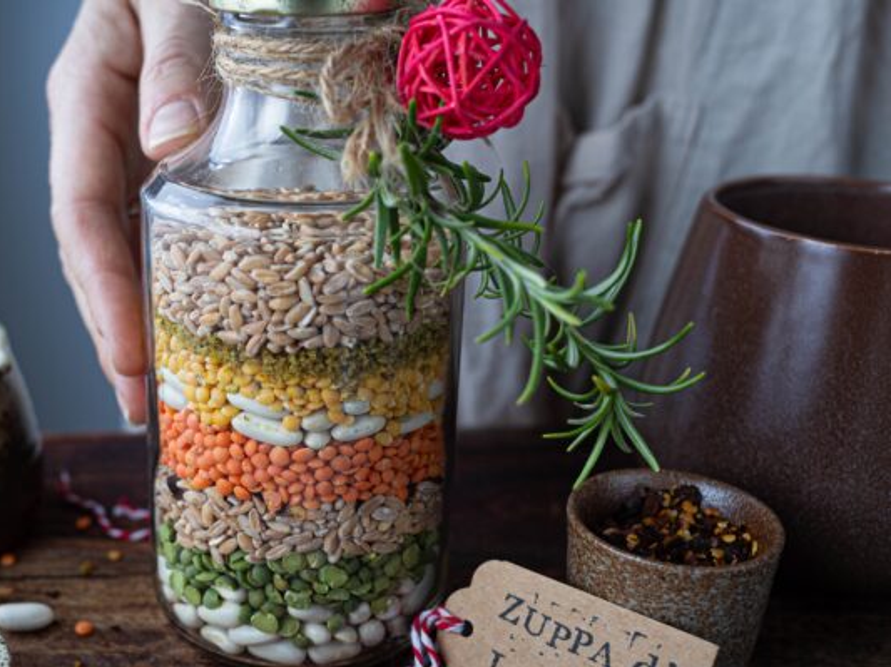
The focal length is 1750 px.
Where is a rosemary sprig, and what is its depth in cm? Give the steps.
Position in the image: (507, 276)
Opposite edges: (283, 129), (657, 467)
Span in the image = √((657 - 283)² + (467 - 129)²) = 504 px
True span ≈ 14.3 cm
Depth = focal length × true span / span in the image = 1750 × 14.3 / 504 = 49.7 cm
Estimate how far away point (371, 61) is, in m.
0.51
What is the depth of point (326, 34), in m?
0.51
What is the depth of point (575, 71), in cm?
72.6
